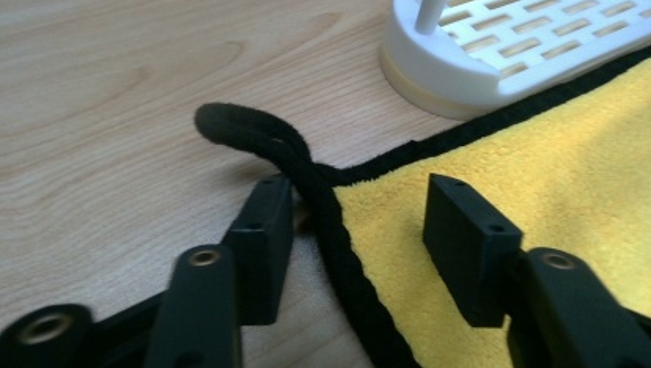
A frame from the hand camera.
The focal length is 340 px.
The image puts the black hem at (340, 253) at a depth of 9.4cm.
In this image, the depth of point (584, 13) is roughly 15.5cm.
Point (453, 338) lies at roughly 8.9cm from the camera.
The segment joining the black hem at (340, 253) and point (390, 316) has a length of 2.1cm.
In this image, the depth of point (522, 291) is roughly 6.5cm.
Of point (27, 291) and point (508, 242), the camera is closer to point (508, 242).
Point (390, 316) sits 8.4cm from the camera.
